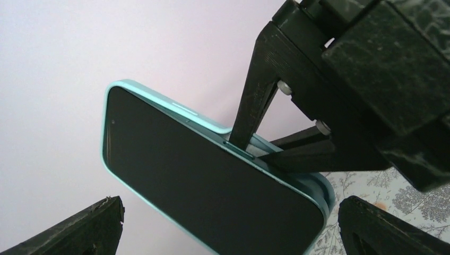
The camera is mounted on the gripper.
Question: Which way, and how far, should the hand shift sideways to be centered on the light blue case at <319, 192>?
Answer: Right 0.043 metres.

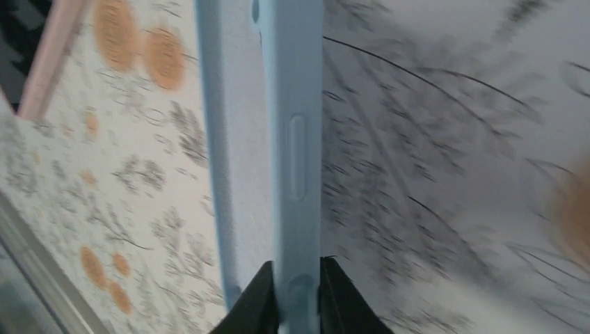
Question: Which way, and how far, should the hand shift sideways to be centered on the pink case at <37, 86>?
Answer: Left 0.176 metres.

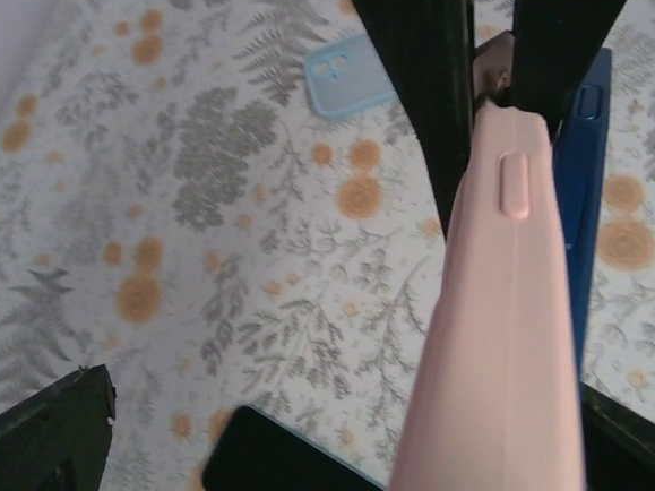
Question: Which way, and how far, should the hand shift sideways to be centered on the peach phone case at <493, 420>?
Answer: Right 0.016 metres.

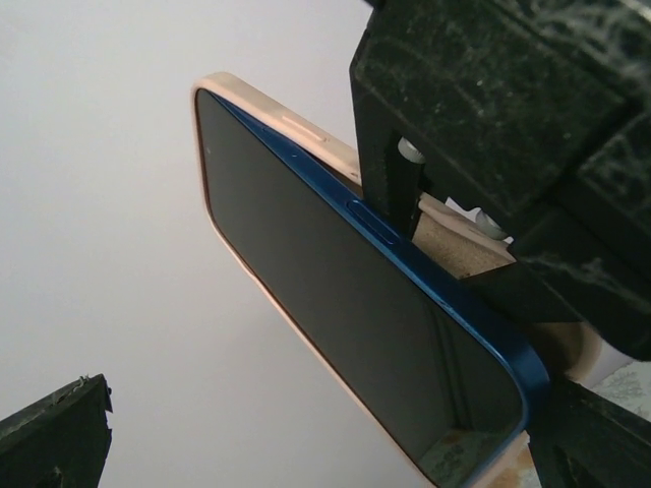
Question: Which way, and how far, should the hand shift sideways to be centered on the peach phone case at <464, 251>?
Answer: Right 0.035 metres.

